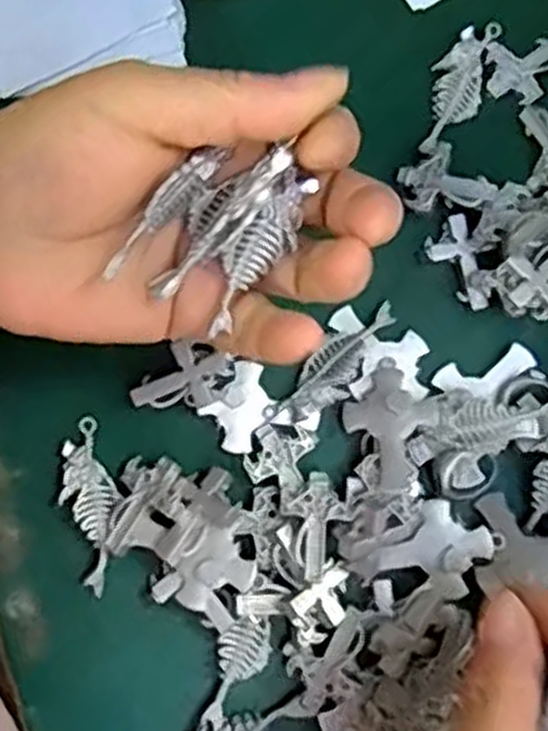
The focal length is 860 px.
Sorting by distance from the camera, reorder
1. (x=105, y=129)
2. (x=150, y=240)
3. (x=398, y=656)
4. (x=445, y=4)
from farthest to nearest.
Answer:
(x=445, y=4)
(x=398, y=656)
(x=150, y=240)
(x=105, y=129)

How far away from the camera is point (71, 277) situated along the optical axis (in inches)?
8.97

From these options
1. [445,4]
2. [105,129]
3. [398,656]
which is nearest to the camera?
[105,129]

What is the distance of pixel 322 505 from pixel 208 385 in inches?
2.19

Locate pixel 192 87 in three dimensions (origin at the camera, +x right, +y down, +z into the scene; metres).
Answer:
(-0.020, -0.069, 0.209)

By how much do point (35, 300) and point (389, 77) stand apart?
0.17 metres

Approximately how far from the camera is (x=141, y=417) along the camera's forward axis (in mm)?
303

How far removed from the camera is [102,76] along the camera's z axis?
0.21 m

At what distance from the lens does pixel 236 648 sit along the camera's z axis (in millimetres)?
296

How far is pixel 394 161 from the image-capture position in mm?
317

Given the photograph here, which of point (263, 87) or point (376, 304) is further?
point (376, 304)

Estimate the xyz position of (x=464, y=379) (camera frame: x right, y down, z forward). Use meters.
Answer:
(0.067, 0.004, 0.310)

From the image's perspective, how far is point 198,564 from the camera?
0.29 metres

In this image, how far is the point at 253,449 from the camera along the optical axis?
0.30 metres

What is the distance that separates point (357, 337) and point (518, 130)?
101 mm

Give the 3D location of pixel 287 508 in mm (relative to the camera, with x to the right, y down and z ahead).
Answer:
(4, 47, 292)

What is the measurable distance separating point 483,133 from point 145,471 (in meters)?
0.17

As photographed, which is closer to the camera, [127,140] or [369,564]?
[127,140]

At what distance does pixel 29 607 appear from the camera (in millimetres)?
295

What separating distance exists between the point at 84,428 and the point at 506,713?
0.16 metres

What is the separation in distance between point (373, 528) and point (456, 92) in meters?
0.16

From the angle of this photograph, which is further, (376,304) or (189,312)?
(376,304)

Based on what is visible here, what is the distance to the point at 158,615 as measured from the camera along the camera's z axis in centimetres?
29.9
